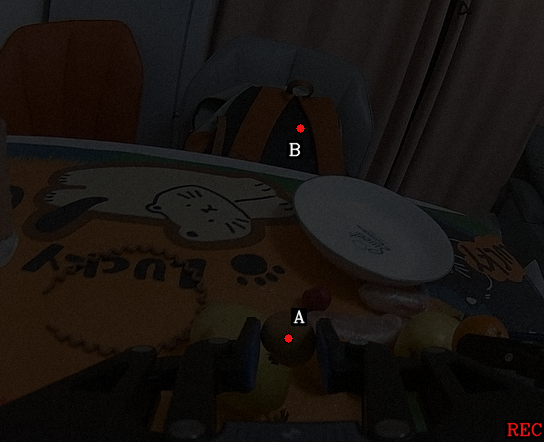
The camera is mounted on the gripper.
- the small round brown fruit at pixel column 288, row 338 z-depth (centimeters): 12.6
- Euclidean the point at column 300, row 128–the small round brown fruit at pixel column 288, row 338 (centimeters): 69.8
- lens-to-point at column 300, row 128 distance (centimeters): 77.5
